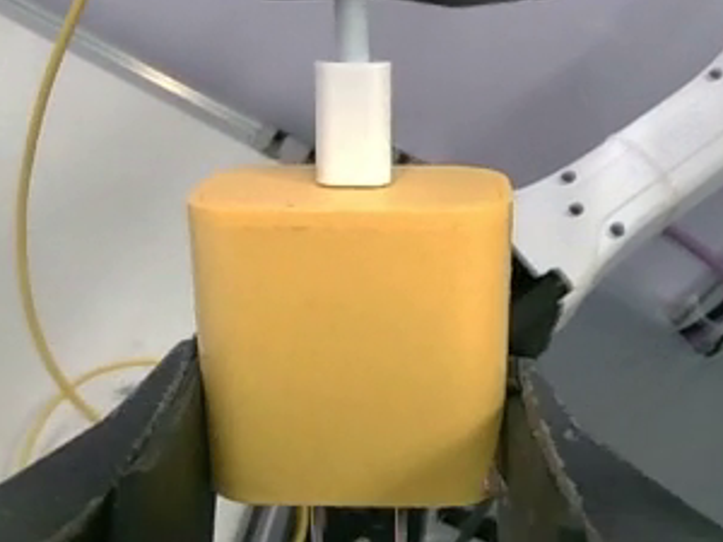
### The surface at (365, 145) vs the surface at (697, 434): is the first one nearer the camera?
Yes

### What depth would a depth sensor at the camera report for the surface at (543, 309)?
42.1 cm

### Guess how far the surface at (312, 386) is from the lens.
11.8 cm

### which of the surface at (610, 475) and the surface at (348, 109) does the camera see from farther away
The surface at (348, 109)

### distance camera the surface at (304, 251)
11.2 cm

